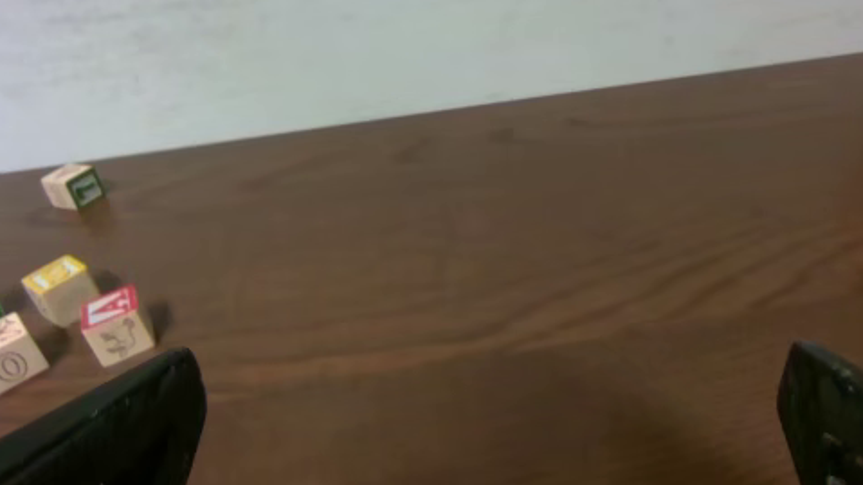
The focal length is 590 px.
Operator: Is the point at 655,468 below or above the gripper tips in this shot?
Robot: Below
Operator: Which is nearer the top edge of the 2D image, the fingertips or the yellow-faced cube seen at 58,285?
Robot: The yellow-faced cube seen at 58,285
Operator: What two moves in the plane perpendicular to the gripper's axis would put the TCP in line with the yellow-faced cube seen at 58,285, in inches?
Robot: Left: 10.5 inches, down: 5.4 inches
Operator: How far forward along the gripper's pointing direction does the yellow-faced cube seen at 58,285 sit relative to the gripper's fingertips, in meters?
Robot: Roughly 0.230 meters
